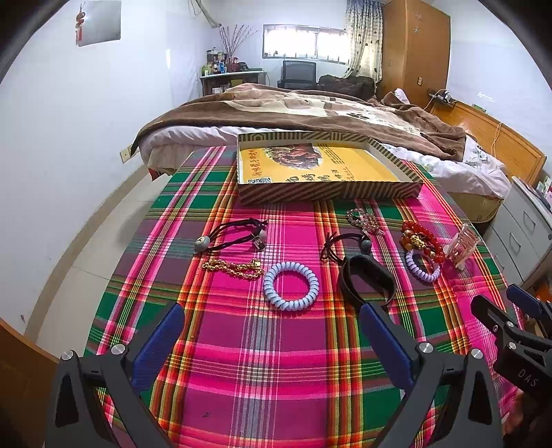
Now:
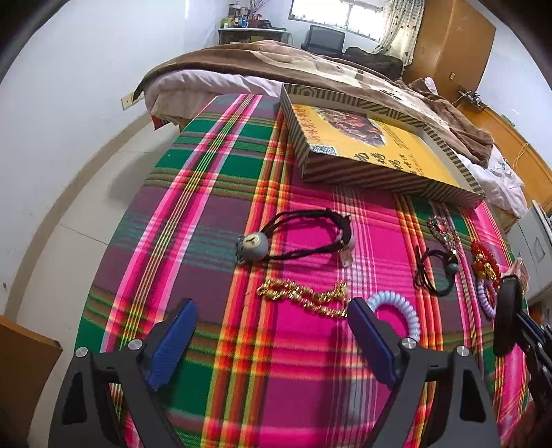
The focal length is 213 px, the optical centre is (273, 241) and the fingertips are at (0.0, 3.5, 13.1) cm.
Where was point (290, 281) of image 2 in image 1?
[222, 260]
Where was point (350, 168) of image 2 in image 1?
[268, 190]
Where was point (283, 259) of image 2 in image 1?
[219, 249]
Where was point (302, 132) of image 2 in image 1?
[239, 172]
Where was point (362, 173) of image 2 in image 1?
[280, 191]
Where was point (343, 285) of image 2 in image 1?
[256, 260]
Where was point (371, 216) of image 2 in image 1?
[289, 219]
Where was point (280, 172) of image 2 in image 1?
[227, 201]
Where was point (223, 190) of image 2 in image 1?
[190, 217]
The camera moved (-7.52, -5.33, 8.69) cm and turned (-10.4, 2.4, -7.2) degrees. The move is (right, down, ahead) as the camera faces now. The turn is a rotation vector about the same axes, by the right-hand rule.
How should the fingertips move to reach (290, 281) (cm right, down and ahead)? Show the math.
Match in image 1: (222, 260)
Lens distortion: small
With the camera's turn undone = (222, 260) rotated by (10.4, -2.4, 7.2) degrees = (213, 214)
Disparity in x = 213 − 290 = -77 px
Pixels from centre = 213 − 273 = -60 px
Depth = (focal length × move right − pixels from centre × move ahead) / disparity = (213 × (-7.52) − (-60) × 8.69) / (-77) = (-1601.76 − (-521.4)) / (-77) = -1080.36 / (-77) = 14.0 cm
Right of the camera = (x − centre x) × depth / focal length = (290 − 273) × 14.0 / 213 = 1.1 cm
Down from the camera = (y − centre y) × depth / focal length = (281 − 241) × 14.0 / 213 = 2.6 cm
Offset = (right, down, depth) − fingertips = (1.1, 2.6, 14.0) − (0.0, 3.5, 13.1) = (1.1, -0.9, 0.9) cm
Would the fingertips close on that exact spot? maybe
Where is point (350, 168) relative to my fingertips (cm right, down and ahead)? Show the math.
Match in image 1: (268, 190)
Lens distortion: too large to triangulate
Depth ≈ 17.6 cm
Right of the camera ≈ 6.9 cm
Down from the camera ≈ -6.6 cm
Offset = (right, down, depth) − fingertips = (6.9, -6.6, 17.6) − (0.0, 3.5, 13.1) = (6.9, -10.1, 4.5) cm
Would the fingertips close on that exact spot? no
